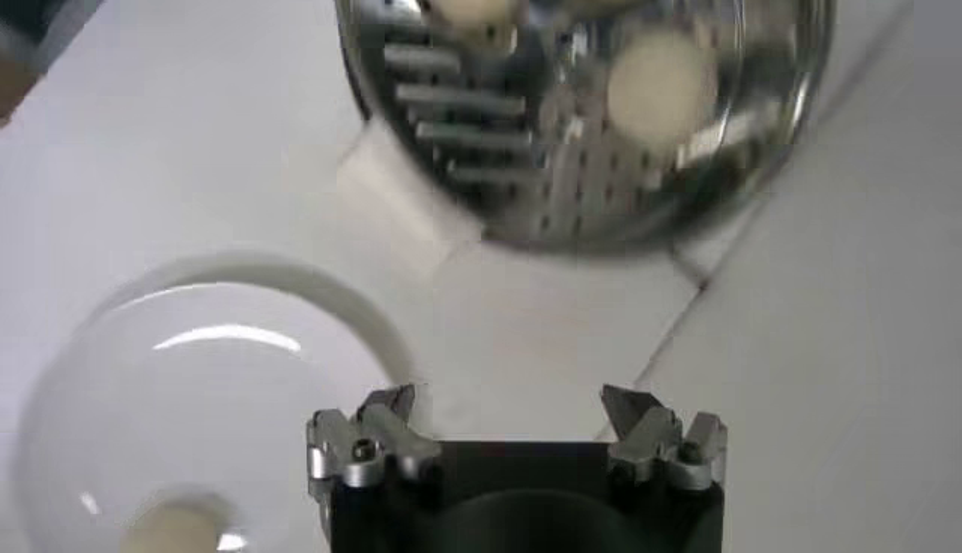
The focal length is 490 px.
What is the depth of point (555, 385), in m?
0.516
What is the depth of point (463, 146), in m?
0.331
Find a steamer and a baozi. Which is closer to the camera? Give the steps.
Steamer: at (602, 166), depth ~ 35.3 cm
Baozi: at (659, 83), depth ~ 31.3 cm
Comparison: 31.3 < 35.3
Closer: baozi
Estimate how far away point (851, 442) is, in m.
0.620
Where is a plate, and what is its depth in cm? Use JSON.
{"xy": [196, 376], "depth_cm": 43.4}
